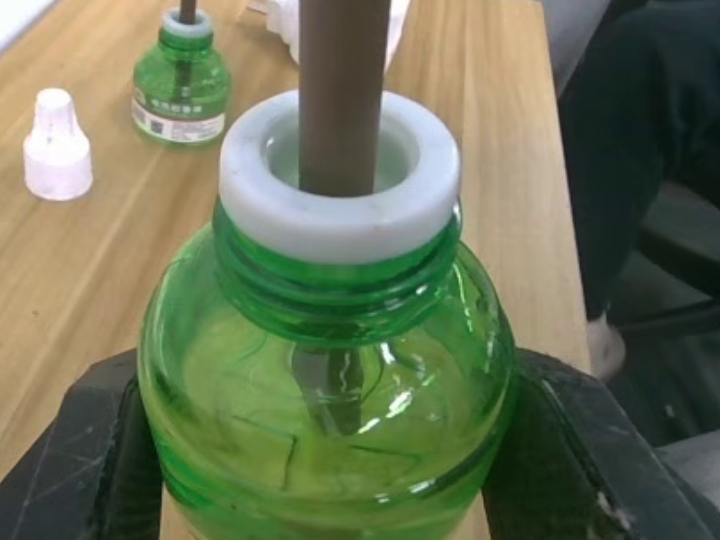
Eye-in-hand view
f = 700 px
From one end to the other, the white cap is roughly 1.6 inches.
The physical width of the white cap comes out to 0.9 inches.
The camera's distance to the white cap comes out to 9.9 inches.
